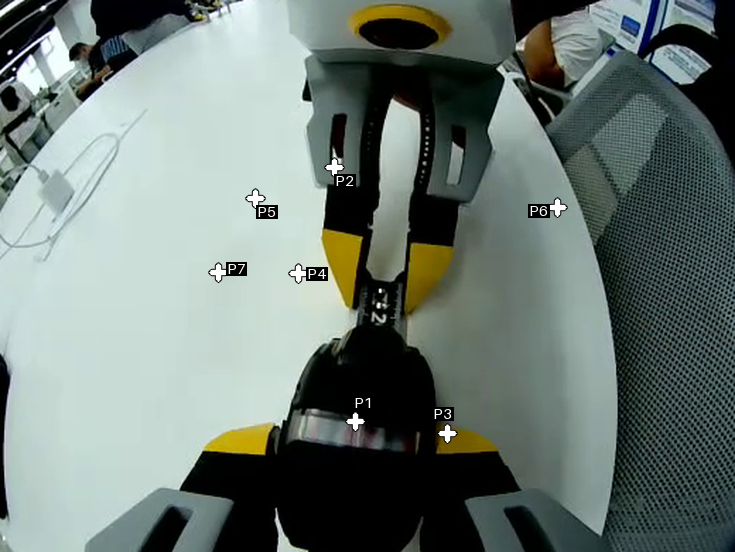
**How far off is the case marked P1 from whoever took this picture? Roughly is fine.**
8 centimeters

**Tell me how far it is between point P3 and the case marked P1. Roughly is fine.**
4 centimeters

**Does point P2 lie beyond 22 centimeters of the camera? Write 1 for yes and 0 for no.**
0

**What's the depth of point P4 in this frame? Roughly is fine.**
19 centimeters

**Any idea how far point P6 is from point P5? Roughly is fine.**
25 centimeters

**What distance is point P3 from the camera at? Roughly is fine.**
9 centimeters

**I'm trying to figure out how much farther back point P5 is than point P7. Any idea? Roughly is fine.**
3 centimeters

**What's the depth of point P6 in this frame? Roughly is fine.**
21 centimeters

